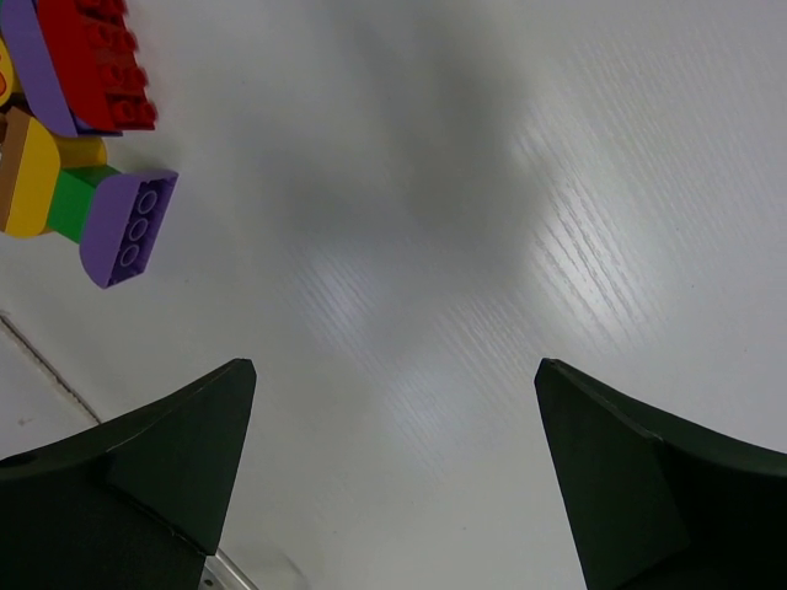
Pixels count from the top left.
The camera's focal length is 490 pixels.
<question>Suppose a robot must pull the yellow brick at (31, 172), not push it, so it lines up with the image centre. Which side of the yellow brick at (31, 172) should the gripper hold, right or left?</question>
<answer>right</answer>
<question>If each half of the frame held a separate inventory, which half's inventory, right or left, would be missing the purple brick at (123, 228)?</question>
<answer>right</answer>
